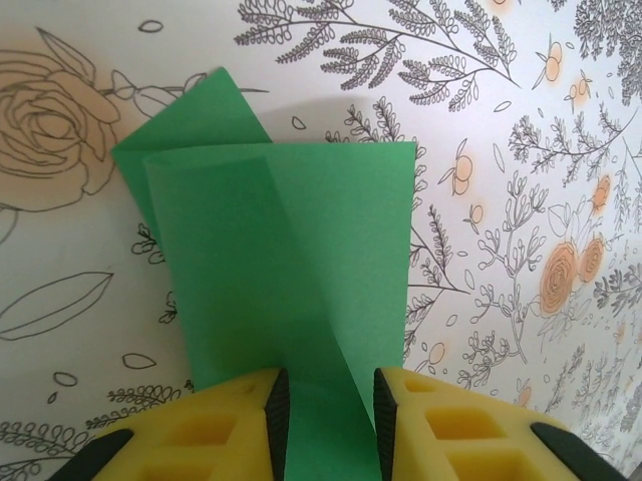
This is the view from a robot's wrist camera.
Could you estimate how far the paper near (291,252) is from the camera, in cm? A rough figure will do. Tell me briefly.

The depth of the paper near (291,252) is 10 cm.

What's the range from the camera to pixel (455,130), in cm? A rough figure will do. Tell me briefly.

The z-distance from the camera to pixel (455,130) is 13 cm.

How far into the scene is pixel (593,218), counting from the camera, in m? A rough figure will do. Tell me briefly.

The distance between the lens and pixel (593,218) is 0.21 m.

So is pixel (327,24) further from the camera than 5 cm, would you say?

Yes.

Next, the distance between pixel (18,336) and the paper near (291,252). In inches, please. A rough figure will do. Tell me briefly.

The estimated distance from the paper near (291,252) to pixel (18,336) is 2 in.

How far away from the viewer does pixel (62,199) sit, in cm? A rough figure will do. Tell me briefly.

Pixel (62,199) lies at roughly 7 cm from the camera.

